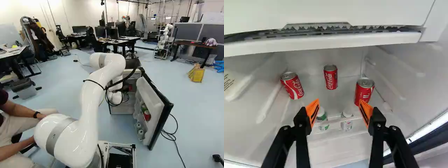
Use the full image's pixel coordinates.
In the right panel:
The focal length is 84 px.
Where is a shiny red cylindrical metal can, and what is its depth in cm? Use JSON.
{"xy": [330, 76], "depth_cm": 34.2}
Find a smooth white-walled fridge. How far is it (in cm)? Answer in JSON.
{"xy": [406, 62], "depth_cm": 22.6}
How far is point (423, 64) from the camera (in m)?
0.186
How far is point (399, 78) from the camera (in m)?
0.254
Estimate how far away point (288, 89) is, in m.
0.310
